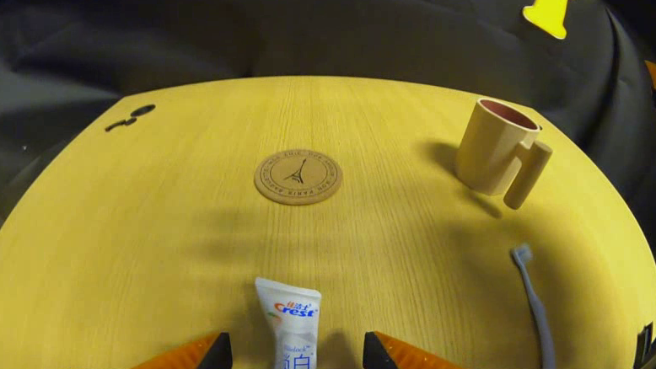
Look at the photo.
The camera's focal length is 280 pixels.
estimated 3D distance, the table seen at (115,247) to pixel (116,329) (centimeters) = 9
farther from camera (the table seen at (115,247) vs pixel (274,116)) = pixel (274,116)
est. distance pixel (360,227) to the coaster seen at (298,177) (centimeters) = 9
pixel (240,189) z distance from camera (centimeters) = 26
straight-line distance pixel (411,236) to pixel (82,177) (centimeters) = 42
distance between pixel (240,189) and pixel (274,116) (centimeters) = 18
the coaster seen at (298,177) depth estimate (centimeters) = 28
